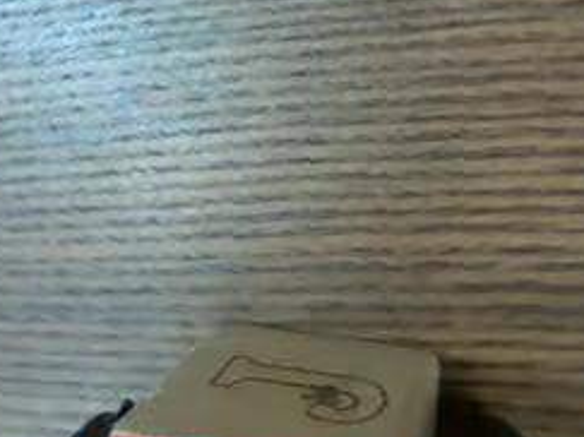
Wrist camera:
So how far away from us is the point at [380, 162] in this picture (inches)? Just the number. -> 3.8
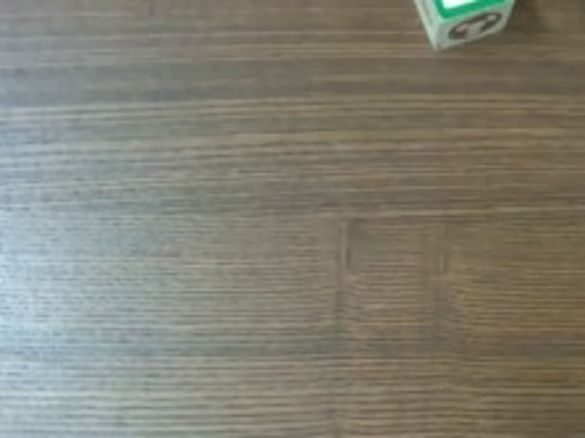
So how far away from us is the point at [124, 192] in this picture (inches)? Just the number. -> 13.0
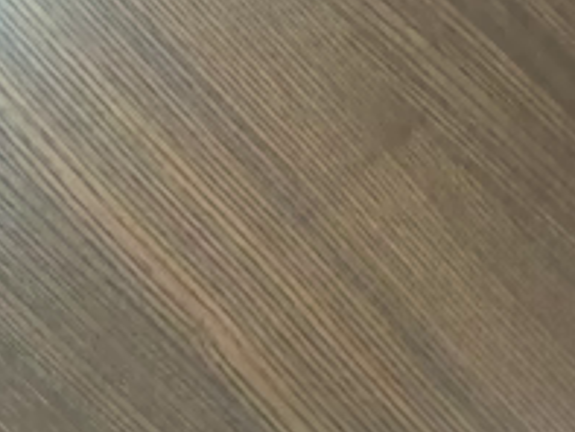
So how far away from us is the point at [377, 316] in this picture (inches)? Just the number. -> 12.1
